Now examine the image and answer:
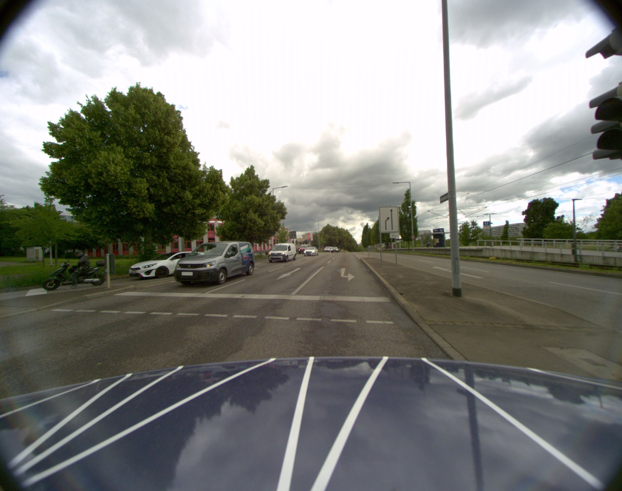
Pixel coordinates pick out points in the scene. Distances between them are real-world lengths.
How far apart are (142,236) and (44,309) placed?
36.9 ft

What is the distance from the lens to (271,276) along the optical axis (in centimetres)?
1177

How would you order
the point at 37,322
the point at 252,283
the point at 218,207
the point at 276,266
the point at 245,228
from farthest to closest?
the point at 245,228
the point at 276,266
the point at 218,207
the point at 252,283
the point at 37,322

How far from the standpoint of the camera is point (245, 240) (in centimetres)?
2728

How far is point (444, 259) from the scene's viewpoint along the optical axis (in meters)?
21.7

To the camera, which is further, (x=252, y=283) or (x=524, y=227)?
(x=524, y=227)

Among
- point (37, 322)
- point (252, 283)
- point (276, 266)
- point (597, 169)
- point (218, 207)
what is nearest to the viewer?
point (597, 169)

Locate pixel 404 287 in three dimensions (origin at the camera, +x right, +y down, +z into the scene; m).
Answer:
(3.10, 1.34, 7.35)

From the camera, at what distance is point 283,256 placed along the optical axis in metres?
19.8

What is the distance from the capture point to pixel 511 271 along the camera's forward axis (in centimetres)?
1188

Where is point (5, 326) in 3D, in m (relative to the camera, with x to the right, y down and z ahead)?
(-6.85, 1.75, 4.87)

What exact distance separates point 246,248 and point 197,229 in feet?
27.6

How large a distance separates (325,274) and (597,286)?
34.1 ft

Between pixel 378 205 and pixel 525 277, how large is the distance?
25.2 ft

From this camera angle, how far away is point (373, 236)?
63.6m

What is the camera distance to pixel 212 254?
417 inches

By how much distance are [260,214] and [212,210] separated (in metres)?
12.8

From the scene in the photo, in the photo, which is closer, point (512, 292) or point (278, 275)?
point (512, 292)

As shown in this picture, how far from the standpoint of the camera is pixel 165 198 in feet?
47.4

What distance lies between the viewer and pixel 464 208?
3482 cm

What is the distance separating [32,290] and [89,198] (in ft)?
21.3

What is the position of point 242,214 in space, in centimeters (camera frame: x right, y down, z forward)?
(-831, -400, 2606)

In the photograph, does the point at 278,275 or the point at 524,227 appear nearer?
the point at 278,275
